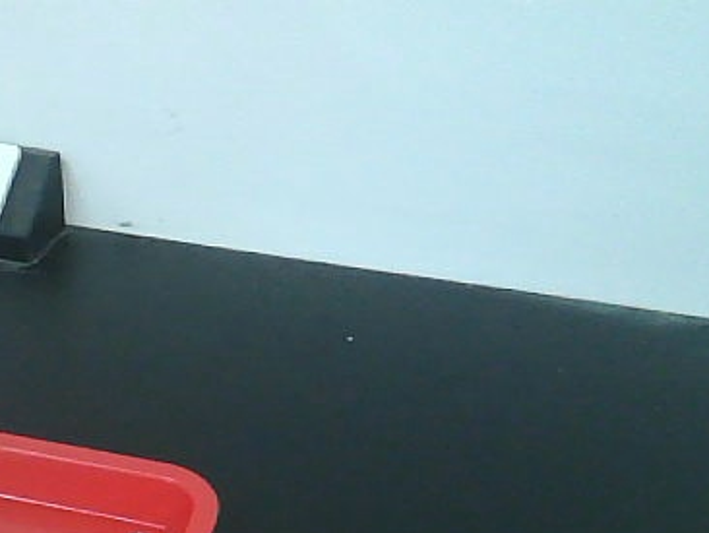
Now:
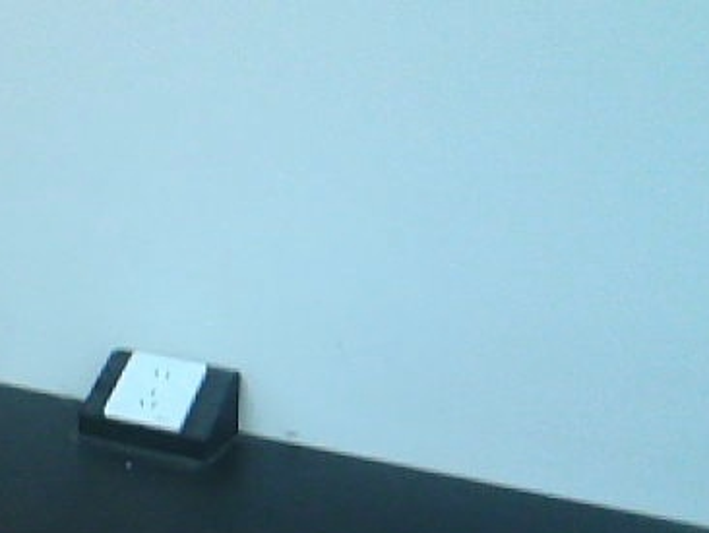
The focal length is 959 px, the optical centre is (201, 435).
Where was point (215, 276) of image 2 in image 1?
[18, 32]
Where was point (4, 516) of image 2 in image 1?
out of view
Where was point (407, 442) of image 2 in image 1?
[254, 226]
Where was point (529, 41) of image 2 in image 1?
out of view
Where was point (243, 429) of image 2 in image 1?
[69, 221]
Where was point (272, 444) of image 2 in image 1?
[104, 237]
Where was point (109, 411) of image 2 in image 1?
out of view
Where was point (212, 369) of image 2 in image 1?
[26, 151]
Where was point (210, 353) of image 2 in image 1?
[25, 134]
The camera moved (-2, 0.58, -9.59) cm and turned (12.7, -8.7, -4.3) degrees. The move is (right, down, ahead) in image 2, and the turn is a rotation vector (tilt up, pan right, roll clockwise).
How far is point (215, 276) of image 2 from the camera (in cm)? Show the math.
Same point in image 1: (18, 32)
Lens distortion: small
Without the rotation = (18, 32) rotated by (-12.7, 8.7, 4.3) degrees = (194, 262)
Shift in x = 194 - 215 = -21 px
Pixels from centre = 194 - 201 = -7 px
Depth = (focal length * move right - pixels from centre * move ahead) / shift = (959 * (-2) - (-7) * (-9.59)) / (-21) = (-1918 - 67.13) / (-21) = -1985.13 / (-21) = 94.5 cm
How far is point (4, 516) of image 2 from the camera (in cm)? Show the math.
Same point in image 1: out of view, so can't triangulate
Depth: about 82.6 cm
